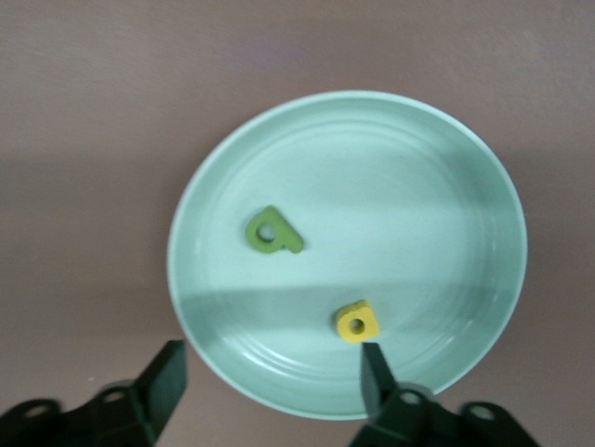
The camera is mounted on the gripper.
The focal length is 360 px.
What is the forward (approach-axis) distance from the jaw tips to the plate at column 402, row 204? I need it in centimeters. A rough figure will do. Leave out the unit. Answer: 5
Is the gripper to the left of the plate in the image? (Y/N) Answer: Y.
